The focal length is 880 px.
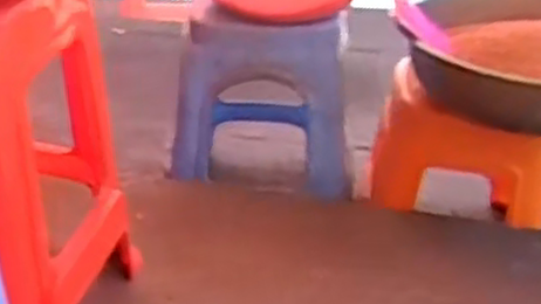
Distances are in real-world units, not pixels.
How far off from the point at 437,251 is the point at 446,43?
1.279 ft

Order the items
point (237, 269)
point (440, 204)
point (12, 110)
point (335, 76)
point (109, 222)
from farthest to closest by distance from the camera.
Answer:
1. point (440, 204)
2. point (335, 76)
3. point (237, 269)
4. point (109, 222)
5. point (12, 110)

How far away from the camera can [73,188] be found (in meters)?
1.324

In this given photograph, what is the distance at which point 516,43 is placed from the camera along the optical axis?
5.040 ft

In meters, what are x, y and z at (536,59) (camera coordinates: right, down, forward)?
(0.433, -0.151, 1.522)

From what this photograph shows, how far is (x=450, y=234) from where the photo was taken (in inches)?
58.11

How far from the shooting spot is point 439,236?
1453 mm

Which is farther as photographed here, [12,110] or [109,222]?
[109,222]

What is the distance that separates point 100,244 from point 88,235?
1.17 inches

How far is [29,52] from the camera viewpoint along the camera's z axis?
0.899 m

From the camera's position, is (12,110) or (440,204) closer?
(12,110)

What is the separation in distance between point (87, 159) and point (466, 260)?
0.609 m

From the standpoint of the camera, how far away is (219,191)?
1494 millimetres

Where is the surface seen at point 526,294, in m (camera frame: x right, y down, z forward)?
(0.373, 0.211, 1.343)

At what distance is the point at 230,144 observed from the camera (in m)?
2.053

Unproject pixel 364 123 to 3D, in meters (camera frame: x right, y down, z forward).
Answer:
(0.237, -0.072, 2.299)

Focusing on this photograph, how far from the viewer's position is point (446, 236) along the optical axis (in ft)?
4.786

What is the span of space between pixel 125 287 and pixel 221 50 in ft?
1.549

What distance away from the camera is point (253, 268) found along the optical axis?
4.180 ft

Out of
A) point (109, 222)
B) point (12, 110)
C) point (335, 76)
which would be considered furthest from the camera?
point (335, 76)

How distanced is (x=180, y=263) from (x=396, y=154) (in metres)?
0.470

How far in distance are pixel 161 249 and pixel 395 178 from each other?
457 millimetres
